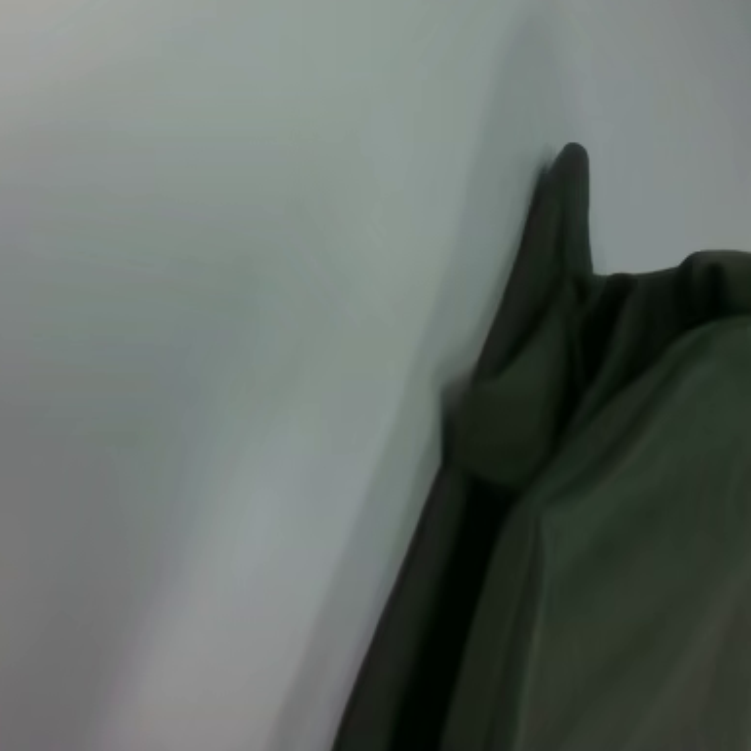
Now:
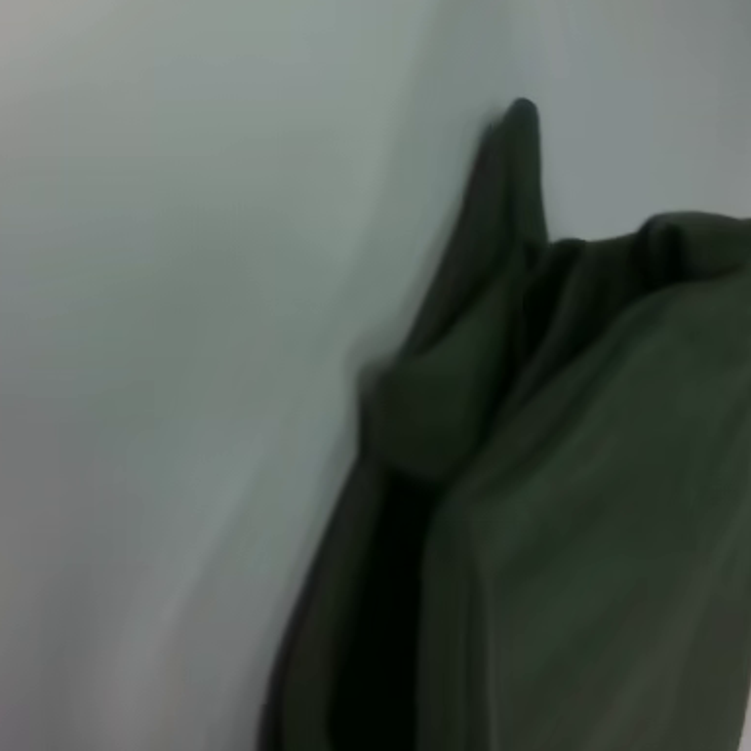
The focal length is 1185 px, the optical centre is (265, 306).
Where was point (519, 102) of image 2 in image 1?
[571, 146]
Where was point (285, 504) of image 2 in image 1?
[386, 504]
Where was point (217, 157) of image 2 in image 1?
[339, 203]
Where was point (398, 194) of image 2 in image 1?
[472, 231]
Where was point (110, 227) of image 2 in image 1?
[265, 265]
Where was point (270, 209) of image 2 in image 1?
[376, 247]
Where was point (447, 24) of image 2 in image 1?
[510, 77]
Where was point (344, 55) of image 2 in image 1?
[431, 110]
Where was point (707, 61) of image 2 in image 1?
[722, 98]
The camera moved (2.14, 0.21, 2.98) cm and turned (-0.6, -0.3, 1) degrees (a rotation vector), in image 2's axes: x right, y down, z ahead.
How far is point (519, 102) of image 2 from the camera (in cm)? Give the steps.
Match in image 1: (571, 146)
Lens distortion: small
Corrected for the turn = (571, 146) rotated by (0.6, 0.3, -1) degrees = (575, 128)
Disparity in x = 575 - 519 = 56 px
Pixels from centre = 575 - 265 = 310 px
Depth = (focal length × move right - pixels from centre × move ahead) / disparity = (1185 × 2.14 - 310 × 2.98) / 56 = (2535.9 - 923.8) / 56 = 1612.1 / 56 = 28.8 cm
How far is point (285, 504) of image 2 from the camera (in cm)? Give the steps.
Match in image 1: (386, 504)
Lens distortion: small
Corrected for the turn = (386, 504) rotated by (0.6, 0.3, -1) degrees = (395, 489)
Disparity in x = 395 - 285 = 110 px
Pixels from centre = 395 - 265 = 130 px
Depth = (focal length × move right - pixels from centre × move ahead) / disparity = (1185 × 2.14 - 130 × 2.98) / 110 = (2535.9 - 387.4) / 110 = 2148.5 / 110 = 19.5 cm
